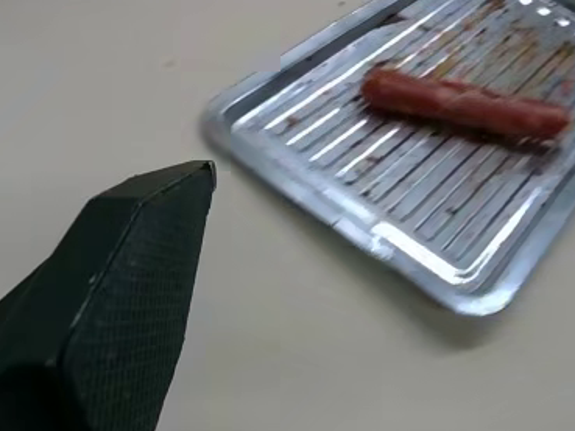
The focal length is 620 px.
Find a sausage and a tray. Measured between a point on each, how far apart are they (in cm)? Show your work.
Sausage: pixel (448, 100), depth ≈ 27.0 cm
Tray: pixel (458, 209), depth ≈ 23.9 cm
Difference in the image plane ≈ 4.5 cm
Depth difference = 27.0 - 23.9 = 3.1 cm
Straight-line distance = √(difference in the image plane² + depth difference²) = √(4.5² + 3.1²) = 5.5 cm
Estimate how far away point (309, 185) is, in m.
0.23
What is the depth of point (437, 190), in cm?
24.5
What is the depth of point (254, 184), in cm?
23.3
